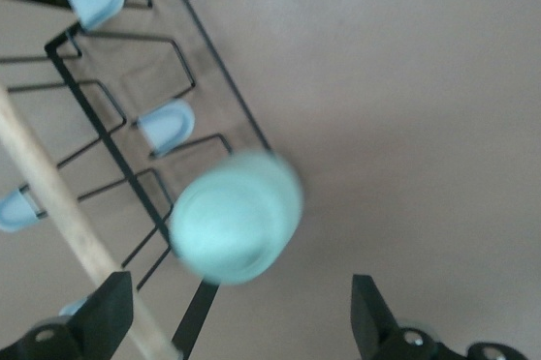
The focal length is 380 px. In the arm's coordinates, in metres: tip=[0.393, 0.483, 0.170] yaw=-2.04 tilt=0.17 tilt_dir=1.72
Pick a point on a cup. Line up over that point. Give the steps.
Cup: at (238, 217)
Where the gripper would land: (266, 222)
Gap right in the image ≈ -0.016 m
Gap up in the image ≈ 0.003 m
Image right, in the arm's axes = (cos(yaw), sin(yaw)) = (cos(-2.04), sin(-2.04)) = (-0.452, -0.892)
Image up, in the arm's axes = (-sin(yaw), cos(yaw)) = (0.892, -0.452)
Move = gap right · image right + gap up · image up = -0.016 · (-0.452, -0.892) + 0.003 · (0.892, -0.452) = (0.010, 0.013) m
Target = tip + move = (0.393, 0.483) + (0.010, 0.013) = (0.403, 0.496) m
Length of the move = √(0.010² + 0.013²) = 0.016 m
Already lined up (within 0.02 m)? 0.016 < 0.02, so yes
